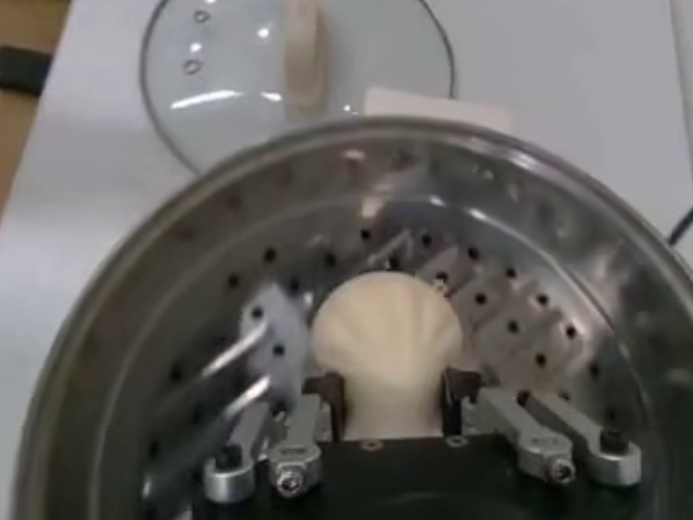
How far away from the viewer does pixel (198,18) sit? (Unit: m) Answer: Pixel (198,18) sits about 0.559 metres away.
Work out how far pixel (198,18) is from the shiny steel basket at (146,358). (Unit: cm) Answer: Looks like 39.8 centimetres.
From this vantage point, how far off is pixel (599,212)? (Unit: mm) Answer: 265 millimetres, roughly.
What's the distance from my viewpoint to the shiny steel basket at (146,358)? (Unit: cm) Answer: Around 27.6 centimetres.
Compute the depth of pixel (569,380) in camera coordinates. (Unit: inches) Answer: 11.7 inches or so.
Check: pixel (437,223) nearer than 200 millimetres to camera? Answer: no
